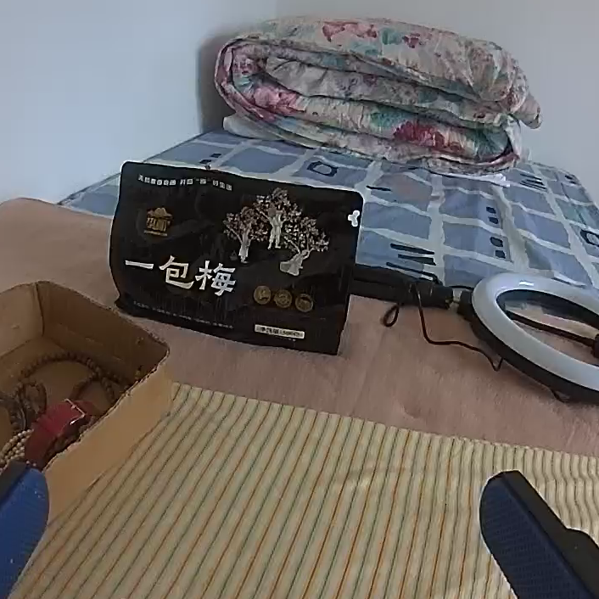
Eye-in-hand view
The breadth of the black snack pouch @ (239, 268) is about 15 cm.
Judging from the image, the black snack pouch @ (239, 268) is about 24 cm long.
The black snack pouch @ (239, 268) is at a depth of 49 cm.
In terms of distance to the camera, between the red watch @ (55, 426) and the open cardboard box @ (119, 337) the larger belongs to the open cardboard box.
